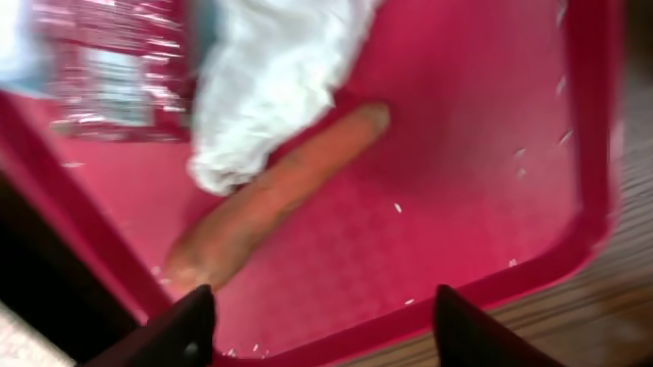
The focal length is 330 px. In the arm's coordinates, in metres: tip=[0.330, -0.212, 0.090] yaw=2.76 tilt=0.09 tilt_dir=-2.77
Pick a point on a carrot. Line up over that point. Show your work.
Carrot: at (275, 194)
Spot straight below the gripper: (315, 191)
Error right in the picture ≈ -0.020 m
Error up in the picture ≈ 0.002 m
Picture right, in the arm's axes = (cos(yaw), sin(yaw)) = (cos(2.76), sin(2.76)) = (-0.928, 0.372)
Picture up, in the arm's axes = (-sin(yaw), cos(yaw)) = (-0.372, -0.928)
Move = error right × picture right + error up × picture up = -0.020 × (-0.928, 0.372) + 0.002 × (-0.372, -0.928) = (0.018, -0.009) m
New position = tip + move = (0.330, -0.212) + (0.018, -0.009) = (0.348, -0.221) m
Length of the move = √(0.018² + (-0.009)²) = 0.02012 m
Already lined up (within 0.02 m)? 0.02012 ≥ 0.02, so no
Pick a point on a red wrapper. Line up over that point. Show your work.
Red wrapper: at (112, 70)
Spot straight below the gripper: (315, 191)
Error right in the picture ≈ -0.075 m
Error up in the picture ≈ 0.060 m
Picture right, in the arm's axes = (cos(yaw), sin(yaw)) = (cos(2.76), sin(2.76)) = (-0.928, 0.372)
Picture up, in the arm's axes = (-sin(yaw), cos(yaw)) = (-0.372, -0.928)
Move = error right × picture right + error up × picture up = -0.075 × (-0.928, 0.372) + 0.060 × (-0.372, -0.928) = (0.047, -0.084) m
New position = tip + move = (0.330, -0.212) + (0.047, -0.084) = (0.377, -0.296) m
Length of the move = √(0.047² + (-0.084)²) = 0.096 m
Already lined up (within 0.02 m)? 0.096 ≥ 0.02, so no
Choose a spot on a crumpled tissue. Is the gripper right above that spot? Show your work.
Crumpled tissue: at (275, 83)
Spot straight below the gripper: (315, 191)
Error right in the picture ≈ -0.017 m
Error up in the picture ≈ 0.053 m
Picture right, in the arm's axes = (cos(yaw), sin(yaw)) = (cos(2.76), sin(2.76)) = (-0.928, 0.372)
Picture up, in the arm's axes = (-sin(yaw), cos(yaw)) = (-0.372, -0.928)
Move = error right × picture right + error up × picture up = -0.017 × (-0.928, 0.372) + 0.053 × (-0.372, -0.928) = (-0.004, -0.056) m
New position = tip + move = (0.330, -0.212) + (-0.004, -0.056) = (0.326, -0.268) m
Length of the move = √((-0.004)² + (-0.056)²) = 0.056 m
Lined up (within 0.02 m)? 0.056 ≥ 0.02, so no
